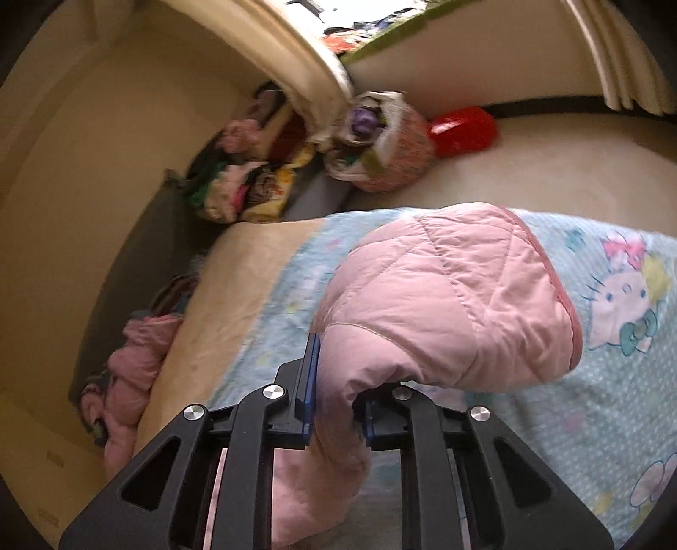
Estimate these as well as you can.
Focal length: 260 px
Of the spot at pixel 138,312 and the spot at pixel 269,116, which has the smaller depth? spot at pixel 138,312
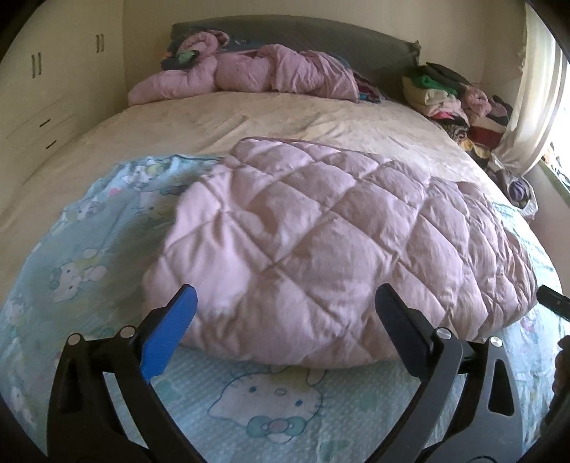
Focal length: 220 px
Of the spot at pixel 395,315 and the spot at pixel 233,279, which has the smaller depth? spot at pixel 395,315
